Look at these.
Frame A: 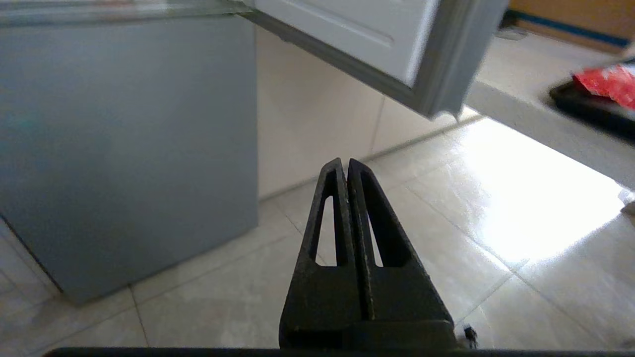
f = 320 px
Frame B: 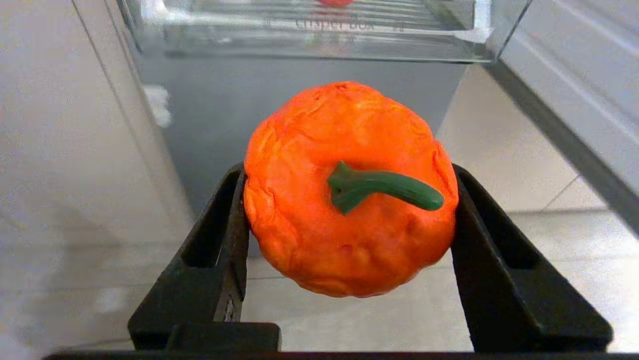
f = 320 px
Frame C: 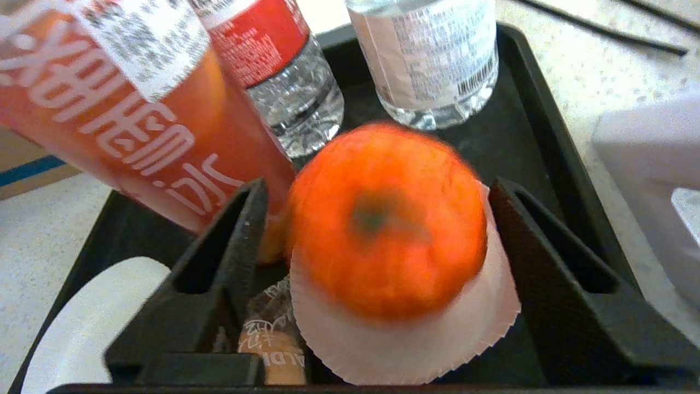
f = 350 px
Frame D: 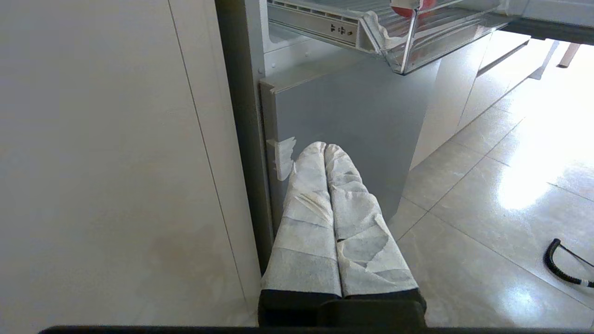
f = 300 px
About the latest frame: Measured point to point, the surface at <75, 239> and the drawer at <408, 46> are 0.56 metres apart.
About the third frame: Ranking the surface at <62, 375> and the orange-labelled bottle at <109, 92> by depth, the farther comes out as the surface at <62, 375>.
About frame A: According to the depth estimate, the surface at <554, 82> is 0.49 metres from the camera.
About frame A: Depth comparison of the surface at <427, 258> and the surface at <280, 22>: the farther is the surface at <427, 258>.
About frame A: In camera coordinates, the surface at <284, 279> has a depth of 1.12 metres.
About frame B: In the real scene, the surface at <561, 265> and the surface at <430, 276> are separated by 0.55 metres, point to point.
